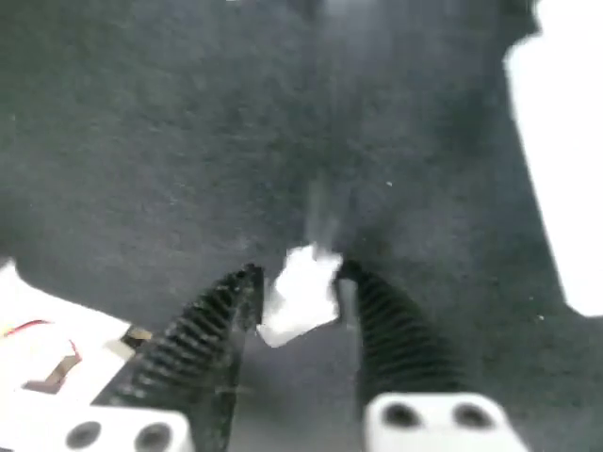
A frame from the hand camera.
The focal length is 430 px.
Operator: Please tell me the depth of the white plug at (299, 294) as seen from the camera.
Robot: around 124 millimetres
Operator: Please tell me the depth of the surface at (60, 154) as seen from the camera.
Robot: around 140 millimetres
Operator: Please tell me the depth of the surface at (30, 214) as seen from the camera.
Robot: around 162 millimetres
Operator: Please tell me the depth of the surface at (114, 293) as seen from the camera.
Robot: around 179 millimetres
